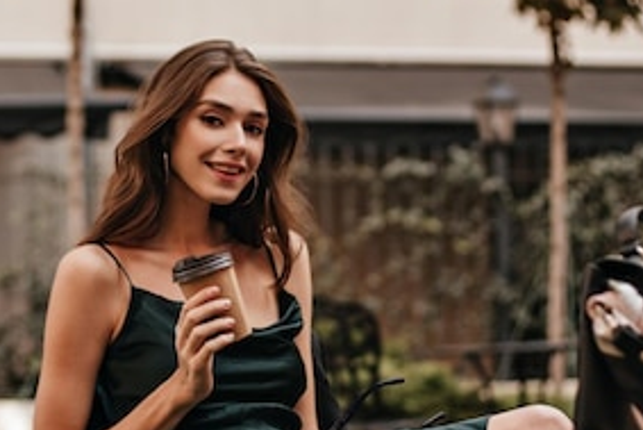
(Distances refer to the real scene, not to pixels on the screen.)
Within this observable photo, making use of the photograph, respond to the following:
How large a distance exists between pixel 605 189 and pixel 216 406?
38.4 feet

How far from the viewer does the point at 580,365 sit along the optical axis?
2.13 metres

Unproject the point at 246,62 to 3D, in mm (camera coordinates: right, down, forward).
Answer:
(-140, -283, 3225)

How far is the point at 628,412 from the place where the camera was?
2086mm

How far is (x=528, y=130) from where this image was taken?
1437 cm

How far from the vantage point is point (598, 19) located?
1020 cm

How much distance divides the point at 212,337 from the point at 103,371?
564 millimetres

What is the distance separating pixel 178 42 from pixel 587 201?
3.80 metres

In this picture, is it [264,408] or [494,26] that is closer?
[264,408]

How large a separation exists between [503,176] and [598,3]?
4194 mm

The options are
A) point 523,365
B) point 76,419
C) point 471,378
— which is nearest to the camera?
point 76,419

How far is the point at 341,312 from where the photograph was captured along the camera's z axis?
8176 millimetres

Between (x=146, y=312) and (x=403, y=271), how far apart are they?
11.6m

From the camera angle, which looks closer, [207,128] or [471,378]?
[207,128]

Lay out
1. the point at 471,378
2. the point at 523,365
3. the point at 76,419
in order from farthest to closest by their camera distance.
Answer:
the point at 471,378, the point at 523,365, the point at 76,419

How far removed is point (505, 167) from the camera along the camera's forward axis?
1444 centimetres

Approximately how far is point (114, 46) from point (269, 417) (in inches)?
480

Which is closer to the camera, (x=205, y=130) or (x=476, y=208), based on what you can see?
(x=205, y=130)

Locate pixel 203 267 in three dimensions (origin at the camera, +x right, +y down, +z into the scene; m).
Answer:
(-0.18, 0.08, 2.58)

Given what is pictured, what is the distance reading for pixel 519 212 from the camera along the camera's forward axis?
1442cm

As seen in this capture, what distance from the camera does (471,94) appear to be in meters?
14.6

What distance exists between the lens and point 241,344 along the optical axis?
3.15 metres

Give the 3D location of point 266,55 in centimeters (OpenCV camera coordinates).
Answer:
(-48, -141, 1536)
